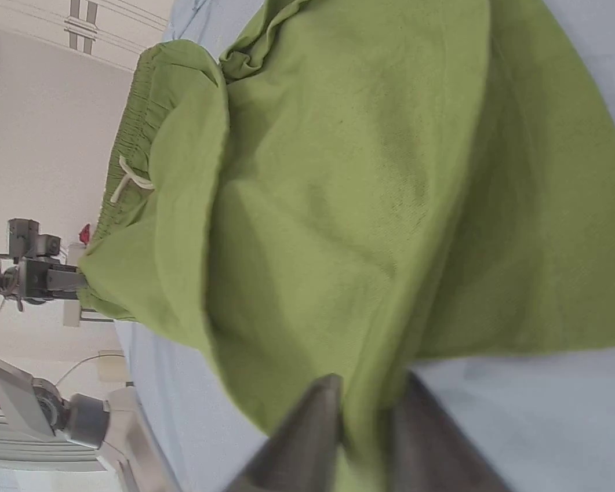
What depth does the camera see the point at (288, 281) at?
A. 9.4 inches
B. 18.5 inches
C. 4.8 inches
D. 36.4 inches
C
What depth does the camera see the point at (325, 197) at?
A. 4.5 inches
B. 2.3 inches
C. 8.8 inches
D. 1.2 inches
A
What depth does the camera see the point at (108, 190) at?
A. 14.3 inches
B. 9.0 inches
A
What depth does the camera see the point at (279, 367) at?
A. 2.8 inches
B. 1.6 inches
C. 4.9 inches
C
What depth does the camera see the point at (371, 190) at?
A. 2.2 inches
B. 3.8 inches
B
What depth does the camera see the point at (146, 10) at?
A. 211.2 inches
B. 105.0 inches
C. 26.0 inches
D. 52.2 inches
D
